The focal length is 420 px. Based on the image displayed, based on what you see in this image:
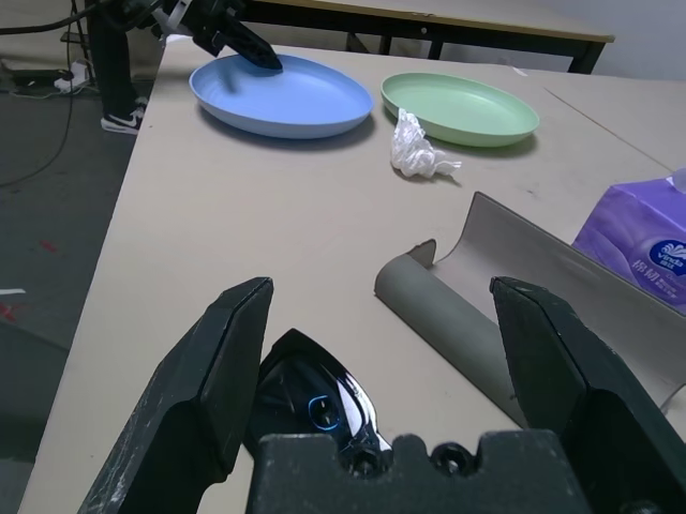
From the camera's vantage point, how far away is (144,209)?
29.0 centimetres

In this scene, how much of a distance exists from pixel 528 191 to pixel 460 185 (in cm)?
7.1

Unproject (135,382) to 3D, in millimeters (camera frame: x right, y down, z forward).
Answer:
(-92, 58, 191)

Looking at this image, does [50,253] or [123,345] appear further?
[50,253]

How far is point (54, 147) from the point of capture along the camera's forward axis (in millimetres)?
1659

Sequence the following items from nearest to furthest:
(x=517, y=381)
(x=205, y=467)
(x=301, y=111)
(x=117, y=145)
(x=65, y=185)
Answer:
(x=205, y=467)
(x=517, y=381)
(x=301, y=111)
(x=65, y=185)
(x=117, y=145)

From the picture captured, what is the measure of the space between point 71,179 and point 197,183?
1.487m

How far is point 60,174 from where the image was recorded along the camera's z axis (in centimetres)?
153.4

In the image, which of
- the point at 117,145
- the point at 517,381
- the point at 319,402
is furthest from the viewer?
the point at 117,145

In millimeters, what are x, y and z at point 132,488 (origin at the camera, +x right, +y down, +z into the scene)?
(-31, 35, 63)

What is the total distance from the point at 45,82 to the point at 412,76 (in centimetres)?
214.7

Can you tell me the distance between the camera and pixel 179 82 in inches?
18.58

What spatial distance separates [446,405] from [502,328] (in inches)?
4.29

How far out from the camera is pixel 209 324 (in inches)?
3.74

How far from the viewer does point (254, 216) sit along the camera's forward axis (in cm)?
30.4

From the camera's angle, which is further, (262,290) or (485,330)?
(485,330)

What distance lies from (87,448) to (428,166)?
321 mm

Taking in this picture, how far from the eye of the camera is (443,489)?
0.053 metres

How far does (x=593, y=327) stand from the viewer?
250mm

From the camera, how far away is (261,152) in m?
0.379

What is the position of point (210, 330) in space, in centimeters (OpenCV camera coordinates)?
(-2.8, 1.7, 9.4)

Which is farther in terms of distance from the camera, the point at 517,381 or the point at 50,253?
the point at 50,253

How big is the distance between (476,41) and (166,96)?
0.998 meters
